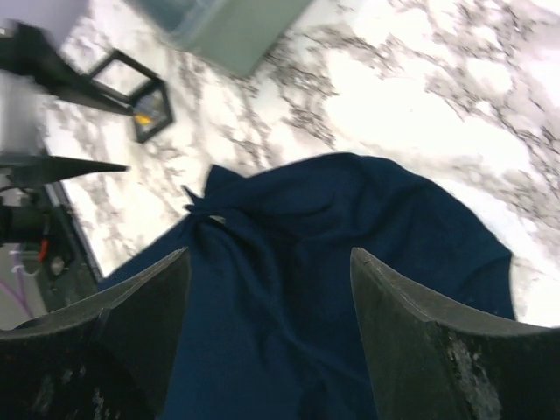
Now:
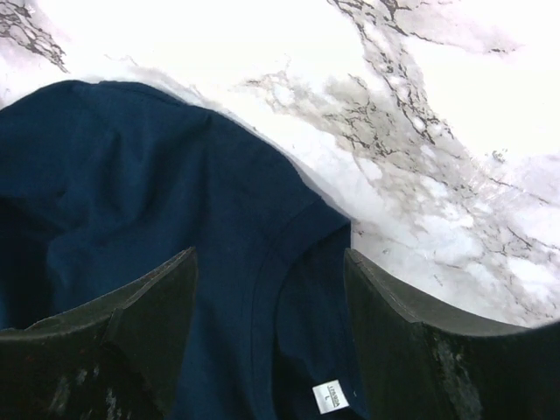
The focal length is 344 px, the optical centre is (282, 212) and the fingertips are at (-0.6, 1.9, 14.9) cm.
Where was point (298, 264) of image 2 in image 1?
[469, 280]
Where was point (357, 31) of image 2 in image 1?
[527, 148]
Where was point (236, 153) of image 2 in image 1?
[438, 205]
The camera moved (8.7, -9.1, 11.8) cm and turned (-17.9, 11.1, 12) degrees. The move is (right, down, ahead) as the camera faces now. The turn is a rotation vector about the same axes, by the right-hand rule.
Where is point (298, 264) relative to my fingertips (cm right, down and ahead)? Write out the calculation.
Same point in image 1: (469, 280)
Lens distortion: small
Corrected for the turn = (469, 280) rotated by (17.9, -11.1, -12) degrees = (389, 140)
Parallax in y = 140 - 264 = -124 px
Pixels from centre = 140 - 212 = -72 px
Depth = (focal length * move down - pixels from centre * move ahead) / parallax = (344 * (-9.1) - (-72) * 11.8) / (-124) = (-3130.4 - (-849.6)) / (-124) = -2280.8 / (-124) = 18.4 cm
Right of the camera = (x - centre x) * depth / focal length = (298 - 282) * 18.4 / 344 = 0.9 cm
Down from the camera = (y - centre y) * depth / focal length = (264 - 212) * 18.4 / 344 = 2.8 cm
Offset = (right, down, depth) - fingertips = (0.9, 2.8, 18.4) - (-0.6, 1.9, 14.9) = (1.5, 0.9, 3.5) cm
Between the fingers? no
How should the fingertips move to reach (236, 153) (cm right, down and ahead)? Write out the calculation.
Same point in image 1: (438, 205)
Lens distortion: small
Corrected for the turn = (438, 205) rotated by (17.9, -11.1, -12) degrees = (355, 71)
Parallax in x = 355 - 236 = 119 px
Pixels from centre = 355 - 282 = 73 px
Depth = (focal length * move right - pixels from centre * move ahead) / parallax = (344 * 8.7 - 73 * 11.8) / 119 = (2992.8 - 861.4) / 119 = 2131.4 / 119 = 17.9 cm
Right of the camera = (x - centre x) * depth / focal length = (236 - 282) * 17.9 / 344 = -2.4 cm
Down from the camera = (y - centre y) * depth / focal length = (153 - 212) * 17.9 / 344 = -3.1 cm
Offset = (right, down, depth) - fingertips = (-2.4, -3.1, 17.9) - (-0.6, 1.9, 14.9) = (-1.8, -5.0, 3.0) cm
Between the fingers? no
